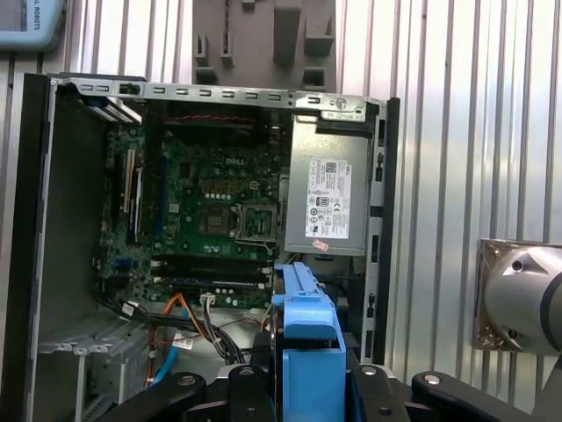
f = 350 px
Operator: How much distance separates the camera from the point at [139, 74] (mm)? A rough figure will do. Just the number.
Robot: 506
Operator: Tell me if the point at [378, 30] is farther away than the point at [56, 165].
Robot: Yes
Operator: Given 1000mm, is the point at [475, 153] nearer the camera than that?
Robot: Yes
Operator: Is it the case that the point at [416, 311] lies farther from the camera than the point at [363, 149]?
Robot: Yes
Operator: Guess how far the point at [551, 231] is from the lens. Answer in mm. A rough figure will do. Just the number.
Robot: 512
